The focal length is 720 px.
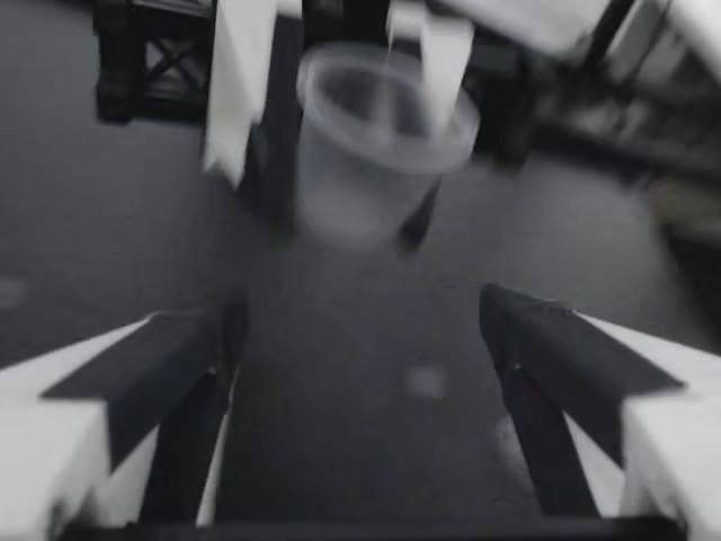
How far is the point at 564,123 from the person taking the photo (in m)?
0.695

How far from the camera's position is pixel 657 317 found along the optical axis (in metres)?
0.499

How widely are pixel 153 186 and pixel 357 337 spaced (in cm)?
15.5

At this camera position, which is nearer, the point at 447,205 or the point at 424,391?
the point at 424,391

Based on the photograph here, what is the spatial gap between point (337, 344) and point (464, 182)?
8.59 inches

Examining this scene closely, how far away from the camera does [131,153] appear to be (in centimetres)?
44.5

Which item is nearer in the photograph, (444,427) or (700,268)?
(444,427)

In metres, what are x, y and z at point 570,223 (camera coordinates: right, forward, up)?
(0.146, 0.560, 0.033)

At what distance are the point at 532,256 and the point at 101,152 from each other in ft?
0.957

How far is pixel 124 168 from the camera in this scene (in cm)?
43.2

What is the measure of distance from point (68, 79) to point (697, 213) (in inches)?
20.69

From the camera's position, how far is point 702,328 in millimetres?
506

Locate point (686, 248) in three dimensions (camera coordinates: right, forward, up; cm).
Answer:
(24.9, 59.0, 1.5)

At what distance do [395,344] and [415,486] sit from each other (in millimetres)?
88

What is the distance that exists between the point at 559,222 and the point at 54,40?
393 millimetres

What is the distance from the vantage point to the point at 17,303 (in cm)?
33.6

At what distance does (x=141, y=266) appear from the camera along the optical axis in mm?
379

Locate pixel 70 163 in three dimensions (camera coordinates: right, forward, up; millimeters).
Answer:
(-183, 419, 60)

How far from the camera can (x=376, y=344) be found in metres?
0.393

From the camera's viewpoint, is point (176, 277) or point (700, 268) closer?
point (176, 277)

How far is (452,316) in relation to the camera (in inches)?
16.94
